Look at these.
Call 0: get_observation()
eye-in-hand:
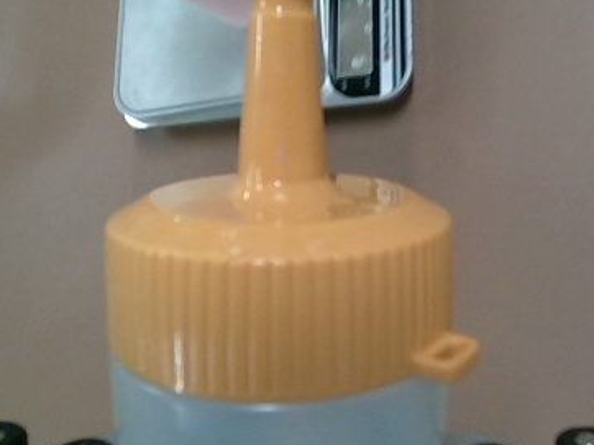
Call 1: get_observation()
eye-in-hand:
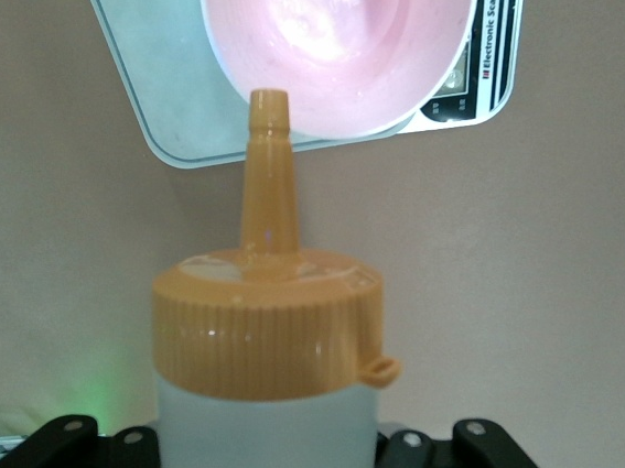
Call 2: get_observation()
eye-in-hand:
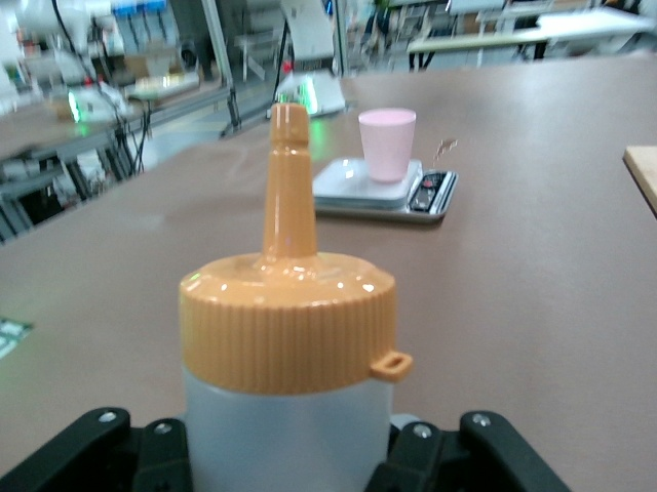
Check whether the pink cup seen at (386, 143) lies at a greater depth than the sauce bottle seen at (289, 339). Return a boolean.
true

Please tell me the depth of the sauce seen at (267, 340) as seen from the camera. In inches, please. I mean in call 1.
4.0 in

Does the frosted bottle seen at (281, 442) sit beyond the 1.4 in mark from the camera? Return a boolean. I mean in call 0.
true

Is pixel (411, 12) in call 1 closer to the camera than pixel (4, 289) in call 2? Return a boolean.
true

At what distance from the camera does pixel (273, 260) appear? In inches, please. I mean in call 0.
3.0 in

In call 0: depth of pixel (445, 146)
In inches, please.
14.1 in

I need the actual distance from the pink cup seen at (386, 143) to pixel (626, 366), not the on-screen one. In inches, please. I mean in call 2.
13.6 in

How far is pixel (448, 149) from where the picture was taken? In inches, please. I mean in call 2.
29.5 in

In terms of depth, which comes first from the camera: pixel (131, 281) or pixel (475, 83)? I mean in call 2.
pixel (131, 281)

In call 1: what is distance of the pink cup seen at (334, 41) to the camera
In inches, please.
7.9 in

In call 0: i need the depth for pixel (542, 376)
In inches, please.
12.7 in

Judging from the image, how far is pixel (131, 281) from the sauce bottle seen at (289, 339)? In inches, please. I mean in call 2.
18.2 in

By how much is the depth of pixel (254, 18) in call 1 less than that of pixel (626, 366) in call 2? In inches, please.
4.1 in

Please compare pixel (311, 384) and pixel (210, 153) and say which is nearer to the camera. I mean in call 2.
pixel (311, 384)

